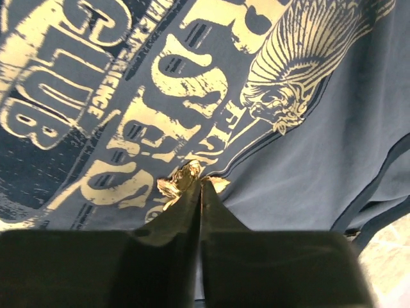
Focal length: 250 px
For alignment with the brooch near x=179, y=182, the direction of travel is left.
